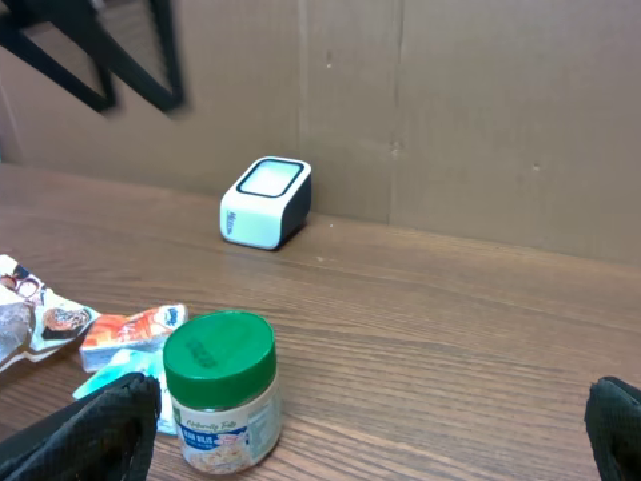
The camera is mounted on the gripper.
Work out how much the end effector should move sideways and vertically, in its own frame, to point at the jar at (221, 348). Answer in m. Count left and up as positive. [+0.098, -0.097]
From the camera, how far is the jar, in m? 0.260
